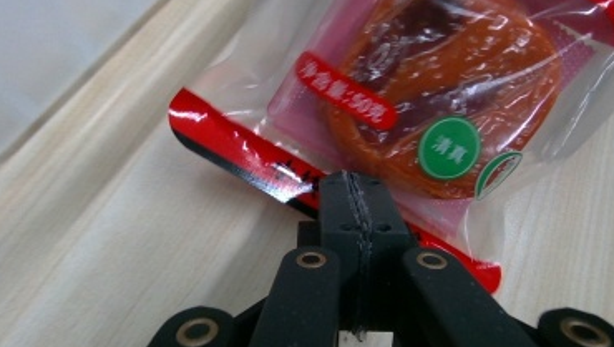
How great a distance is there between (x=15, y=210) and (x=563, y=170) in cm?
19.6

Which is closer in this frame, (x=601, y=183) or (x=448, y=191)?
(x=448, y=191)

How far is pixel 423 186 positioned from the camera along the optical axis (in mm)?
107

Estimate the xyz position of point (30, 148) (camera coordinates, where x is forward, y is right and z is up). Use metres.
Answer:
(0.117, -0.088, 0.008)

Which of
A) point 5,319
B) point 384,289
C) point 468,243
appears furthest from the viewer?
point 468,243

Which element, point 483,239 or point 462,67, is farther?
point 483,239

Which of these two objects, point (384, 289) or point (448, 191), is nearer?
point (384, 289)

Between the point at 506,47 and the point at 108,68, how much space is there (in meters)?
0.131

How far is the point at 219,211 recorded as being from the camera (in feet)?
0.387

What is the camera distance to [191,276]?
11.0 centimetres

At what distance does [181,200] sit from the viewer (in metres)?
0.118

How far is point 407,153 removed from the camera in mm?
105

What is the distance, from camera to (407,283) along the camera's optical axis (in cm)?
6.6

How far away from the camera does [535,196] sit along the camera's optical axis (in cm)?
13.7

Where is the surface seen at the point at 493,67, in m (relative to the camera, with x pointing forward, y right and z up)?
(0.099, 0.052, 0.030)

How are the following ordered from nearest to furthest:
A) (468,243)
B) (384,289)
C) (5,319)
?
1. (384,289)
2. (5,319)
3. (468,243)

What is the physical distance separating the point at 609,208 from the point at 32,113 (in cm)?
20.9

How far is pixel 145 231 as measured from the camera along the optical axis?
11.2 centimetres

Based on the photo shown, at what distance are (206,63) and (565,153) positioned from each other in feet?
0.492

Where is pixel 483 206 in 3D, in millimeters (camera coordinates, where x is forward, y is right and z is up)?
(132, 66, -12)

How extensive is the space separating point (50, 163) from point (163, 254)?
4.7 centimetres

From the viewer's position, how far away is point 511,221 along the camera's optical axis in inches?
5.19
